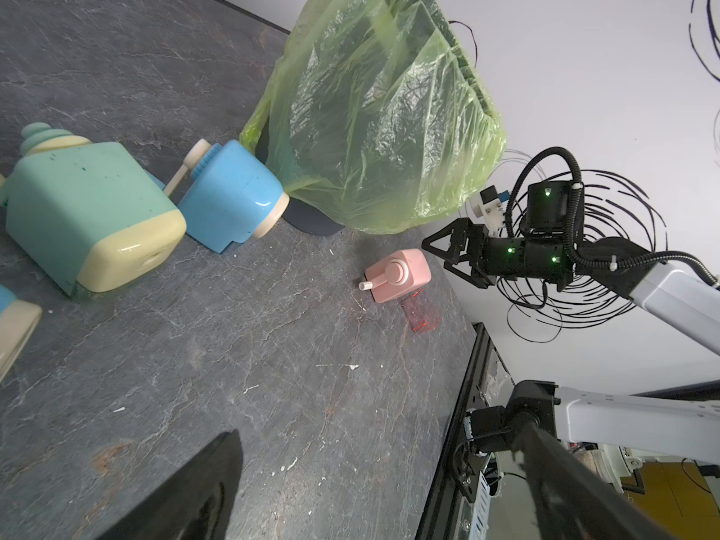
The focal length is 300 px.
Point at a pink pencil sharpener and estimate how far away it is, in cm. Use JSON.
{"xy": [398, 274], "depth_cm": 41.9}
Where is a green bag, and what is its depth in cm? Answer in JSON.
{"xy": [387, 137], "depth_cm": 23.5}
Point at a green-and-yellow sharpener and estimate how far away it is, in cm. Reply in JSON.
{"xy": [96, 222], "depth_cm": 16.0}
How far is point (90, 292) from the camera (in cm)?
19.7
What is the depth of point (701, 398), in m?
0.616
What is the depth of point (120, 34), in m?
0.303
